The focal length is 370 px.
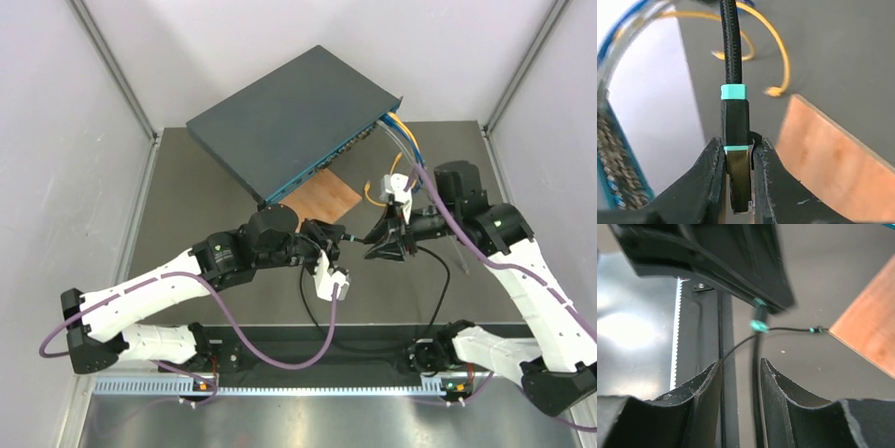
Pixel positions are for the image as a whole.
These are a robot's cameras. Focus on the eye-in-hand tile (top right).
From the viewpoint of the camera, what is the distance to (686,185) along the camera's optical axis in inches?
3.83

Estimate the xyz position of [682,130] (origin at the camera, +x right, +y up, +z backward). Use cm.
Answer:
(-13.6, -4.0, -79.4)

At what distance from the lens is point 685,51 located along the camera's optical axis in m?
0.84

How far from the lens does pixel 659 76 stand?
0.80m

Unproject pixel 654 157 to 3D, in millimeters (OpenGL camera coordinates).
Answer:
(-183, -91, -743)

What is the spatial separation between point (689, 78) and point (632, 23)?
429 mm

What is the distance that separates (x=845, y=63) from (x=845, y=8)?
0.07 meters

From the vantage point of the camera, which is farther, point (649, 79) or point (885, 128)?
point (649, 79)

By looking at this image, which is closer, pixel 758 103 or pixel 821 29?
pixel 821 29

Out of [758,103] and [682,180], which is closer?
[682,180]

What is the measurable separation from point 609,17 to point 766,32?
1.241 feet

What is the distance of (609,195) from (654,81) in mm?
499

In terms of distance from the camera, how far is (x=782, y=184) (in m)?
0.10

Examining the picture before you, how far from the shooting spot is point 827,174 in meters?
0.50

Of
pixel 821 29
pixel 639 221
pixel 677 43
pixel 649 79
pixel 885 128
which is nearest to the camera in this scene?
pixel 639 221

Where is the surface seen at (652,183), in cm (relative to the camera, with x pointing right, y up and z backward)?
(-18.2, -13.9, -72.5)

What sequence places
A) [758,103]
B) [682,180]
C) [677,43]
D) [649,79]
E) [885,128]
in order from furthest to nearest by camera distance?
1. [677,43]
2. [649,79]
3. [758,103]
4. [885,128]
5. [682,180]

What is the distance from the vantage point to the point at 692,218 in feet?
0.24

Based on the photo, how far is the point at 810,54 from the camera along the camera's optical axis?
0.52 m

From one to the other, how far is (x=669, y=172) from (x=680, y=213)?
695 millimetres

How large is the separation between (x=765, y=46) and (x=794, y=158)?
0.18 metres

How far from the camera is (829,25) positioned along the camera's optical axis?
48.5 cm

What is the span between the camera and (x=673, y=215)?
0.251 ft
